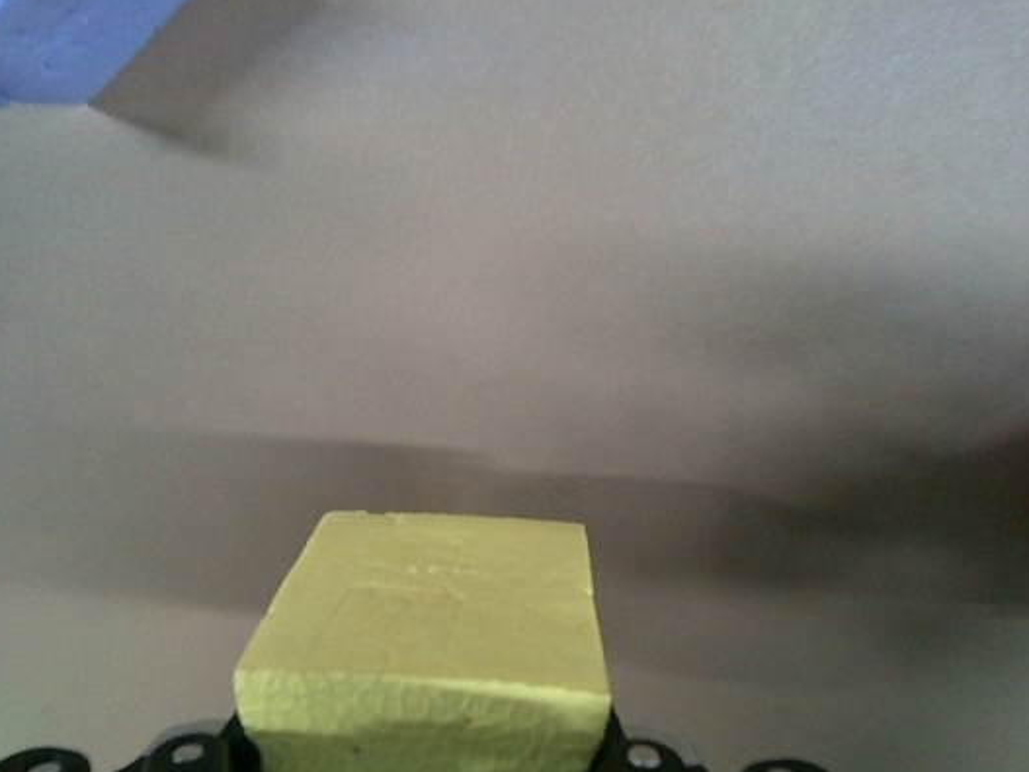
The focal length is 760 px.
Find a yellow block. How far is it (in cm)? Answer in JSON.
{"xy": [424, 679], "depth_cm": 11.4}
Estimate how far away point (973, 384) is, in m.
0.209
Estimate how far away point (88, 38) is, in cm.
16.1
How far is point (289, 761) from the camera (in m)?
0.119
